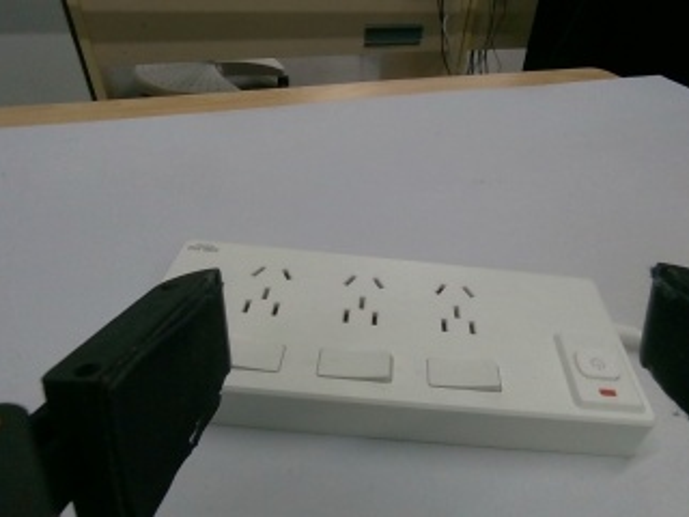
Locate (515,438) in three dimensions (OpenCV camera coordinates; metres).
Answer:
(0.068, 0.072, 0.180)

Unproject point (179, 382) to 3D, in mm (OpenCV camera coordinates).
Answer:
(-26, 19, 75)

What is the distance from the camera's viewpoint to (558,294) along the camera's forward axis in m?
0.225

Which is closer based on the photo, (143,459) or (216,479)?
(143,459)

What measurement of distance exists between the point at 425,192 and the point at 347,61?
1.851 metres

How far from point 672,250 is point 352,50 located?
137.4 centimetres

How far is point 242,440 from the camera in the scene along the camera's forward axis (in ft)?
0.608

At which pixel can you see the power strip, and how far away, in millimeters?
[403, 345], 196 millimeters

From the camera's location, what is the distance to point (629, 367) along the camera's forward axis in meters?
0.189

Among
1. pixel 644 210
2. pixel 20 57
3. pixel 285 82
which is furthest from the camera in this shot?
pixel 285 82

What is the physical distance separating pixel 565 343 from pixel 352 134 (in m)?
0.266

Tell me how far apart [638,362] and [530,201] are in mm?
150

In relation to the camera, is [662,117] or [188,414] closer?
[188,414]

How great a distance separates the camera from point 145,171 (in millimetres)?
336

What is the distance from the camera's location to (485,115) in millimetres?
457

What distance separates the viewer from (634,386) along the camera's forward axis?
7.13 inches

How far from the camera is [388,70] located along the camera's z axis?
5.841 feet

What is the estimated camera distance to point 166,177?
0.331 m
